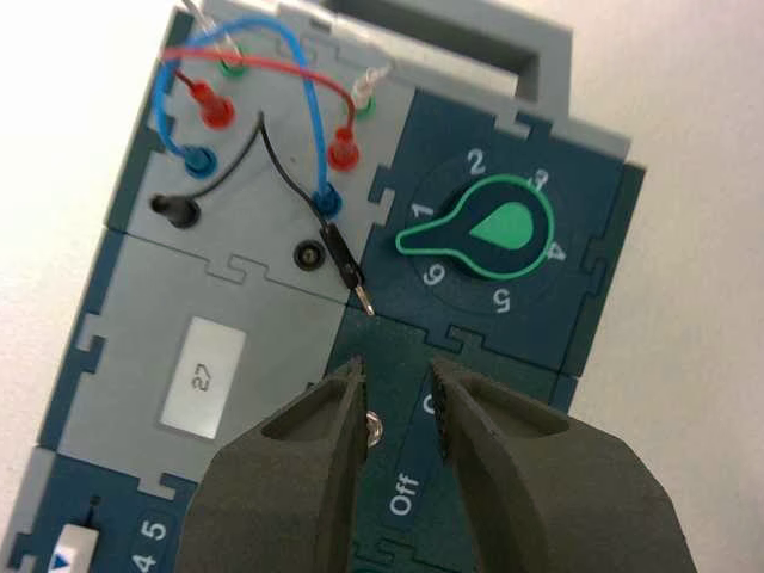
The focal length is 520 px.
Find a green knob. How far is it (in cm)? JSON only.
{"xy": [493, 228], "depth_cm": 20.7}
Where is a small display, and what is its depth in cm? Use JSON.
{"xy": [203, 377], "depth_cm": 22.4}
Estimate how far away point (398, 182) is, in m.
0.23
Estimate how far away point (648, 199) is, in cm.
32.0
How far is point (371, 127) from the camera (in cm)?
22.5
